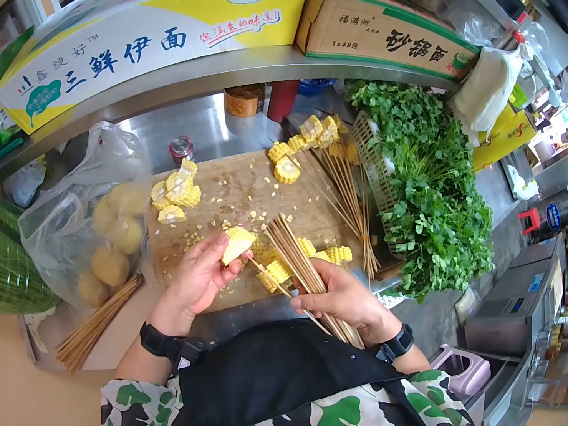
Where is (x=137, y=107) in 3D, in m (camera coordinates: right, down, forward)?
(-0.244, -0.181, 0.314)

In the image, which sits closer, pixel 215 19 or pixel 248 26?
pixel 215 19

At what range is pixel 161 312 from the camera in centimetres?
25.1

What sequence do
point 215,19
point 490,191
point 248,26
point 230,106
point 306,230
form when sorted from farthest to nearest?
point 490,191 → point 230,106 → point 306,230 → point 248,26 → point 215,19

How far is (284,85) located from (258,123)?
16.9cm

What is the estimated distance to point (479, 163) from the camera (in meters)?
0.62

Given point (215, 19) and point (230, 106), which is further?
point (230, 106)

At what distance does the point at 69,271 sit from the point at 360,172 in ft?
2.31

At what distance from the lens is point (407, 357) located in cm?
25.2

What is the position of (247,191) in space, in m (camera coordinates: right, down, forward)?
(-0.083, -0.049, 0.530)

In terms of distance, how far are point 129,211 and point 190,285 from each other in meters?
0.25

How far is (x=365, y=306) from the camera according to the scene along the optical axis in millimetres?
262

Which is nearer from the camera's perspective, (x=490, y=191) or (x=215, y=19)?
(x=215, y=19)

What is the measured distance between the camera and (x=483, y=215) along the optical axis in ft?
1.58

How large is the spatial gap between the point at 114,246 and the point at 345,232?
50.8 centimetres

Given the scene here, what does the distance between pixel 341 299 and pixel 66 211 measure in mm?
514

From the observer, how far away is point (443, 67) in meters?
0.41

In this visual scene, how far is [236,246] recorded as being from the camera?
30.4 centimetres

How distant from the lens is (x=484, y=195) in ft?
2.80

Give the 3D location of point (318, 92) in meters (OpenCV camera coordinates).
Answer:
(0.118, -0.408, 0.721)

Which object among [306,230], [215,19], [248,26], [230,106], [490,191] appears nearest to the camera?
[215,19]

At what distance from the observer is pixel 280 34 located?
1.036ft

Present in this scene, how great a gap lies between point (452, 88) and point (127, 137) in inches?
33.08
